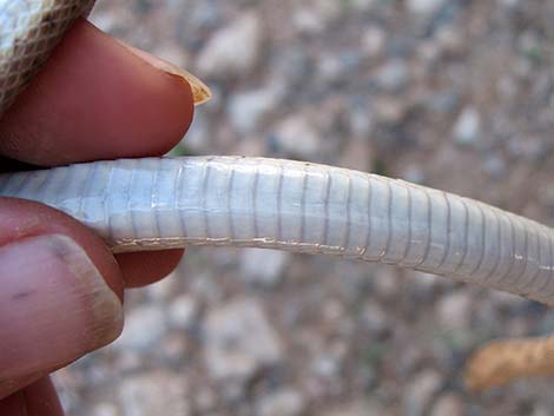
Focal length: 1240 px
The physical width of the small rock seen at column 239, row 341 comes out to 4 centimetres.
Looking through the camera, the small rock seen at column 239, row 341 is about 61 centimetres away.
